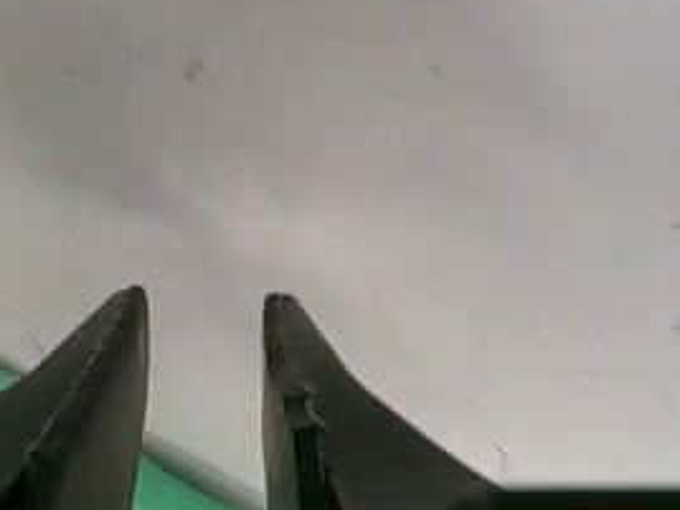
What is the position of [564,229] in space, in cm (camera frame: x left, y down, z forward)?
(-3.8, -0.5, 17.3)

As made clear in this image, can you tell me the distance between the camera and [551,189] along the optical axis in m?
0.167

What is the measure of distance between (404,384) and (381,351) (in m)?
0.011

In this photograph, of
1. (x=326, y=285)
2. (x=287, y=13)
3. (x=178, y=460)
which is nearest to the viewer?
(x=287, y=13)

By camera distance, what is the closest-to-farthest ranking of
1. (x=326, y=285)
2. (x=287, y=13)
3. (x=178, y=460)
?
(x=287, y=13) → (x=326, y=285) → (x=178, y=460)

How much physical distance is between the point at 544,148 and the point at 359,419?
0.255 feet

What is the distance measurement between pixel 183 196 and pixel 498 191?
5.1cm

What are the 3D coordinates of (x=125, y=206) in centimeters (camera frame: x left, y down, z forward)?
(3.5, -0.8, 15.9)

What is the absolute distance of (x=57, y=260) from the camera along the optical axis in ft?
0.540

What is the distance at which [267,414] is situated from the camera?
178 millimetres

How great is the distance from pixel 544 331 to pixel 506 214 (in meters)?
0.030

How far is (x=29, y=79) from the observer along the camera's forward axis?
14.1 cm

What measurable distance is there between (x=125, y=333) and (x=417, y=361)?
0.246ft

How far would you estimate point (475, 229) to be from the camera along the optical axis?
0.560 ft

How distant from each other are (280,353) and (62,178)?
0.054 metres

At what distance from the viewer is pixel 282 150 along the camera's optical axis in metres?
0.155

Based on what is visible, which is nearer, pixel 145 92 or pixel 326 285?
pixel 145 92

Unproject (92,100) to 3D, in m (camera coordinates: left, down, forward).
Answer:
(0.037, -0.023, 0.145)

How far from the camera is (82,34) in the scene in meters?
0.138

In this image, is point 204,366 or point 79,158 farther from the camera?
point 204,366

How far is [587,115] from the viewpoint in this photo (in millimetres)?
158

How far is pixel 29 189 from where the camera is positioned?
0.506 feet

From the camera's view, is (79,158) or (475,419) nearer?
(79,158)
